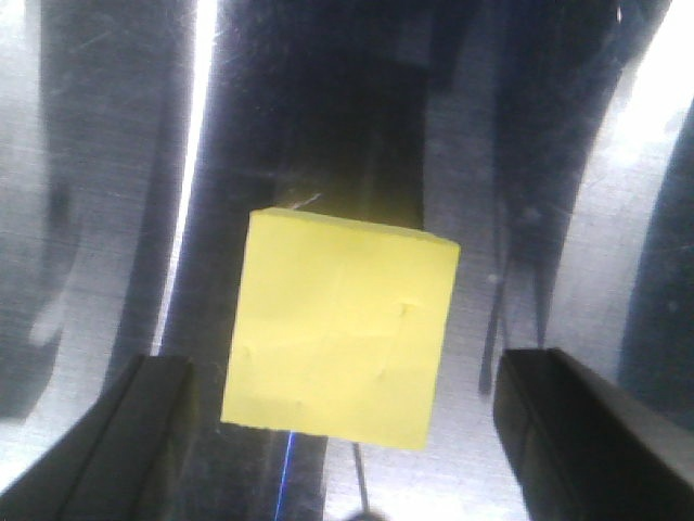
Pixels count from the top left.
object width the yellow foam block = 2.0 in.
